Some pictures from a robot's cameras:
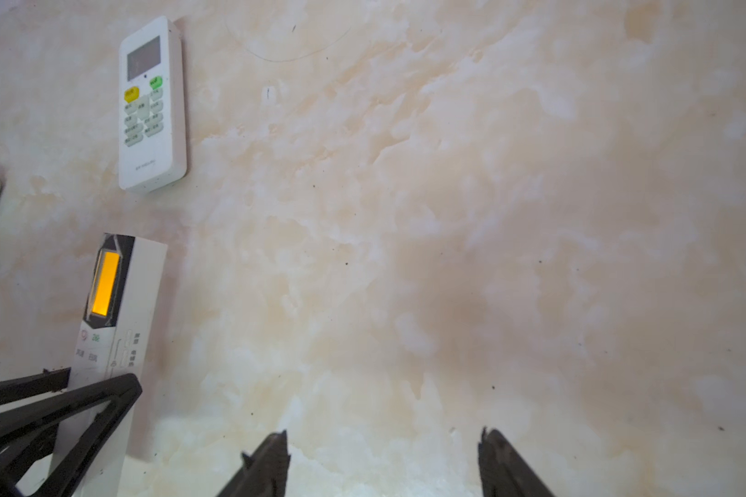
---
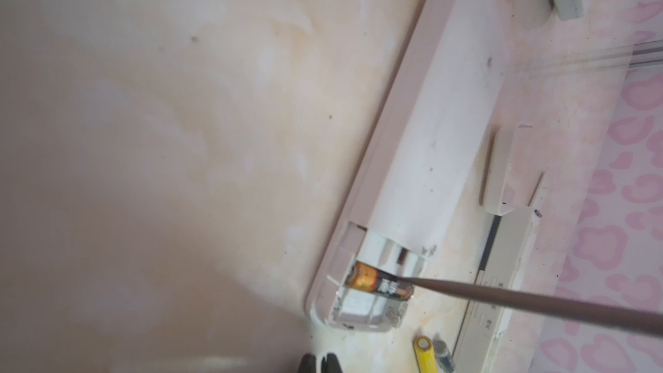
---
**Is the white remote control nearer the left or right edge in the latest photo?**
right

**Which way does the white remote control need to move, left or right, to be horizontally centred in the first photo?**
right

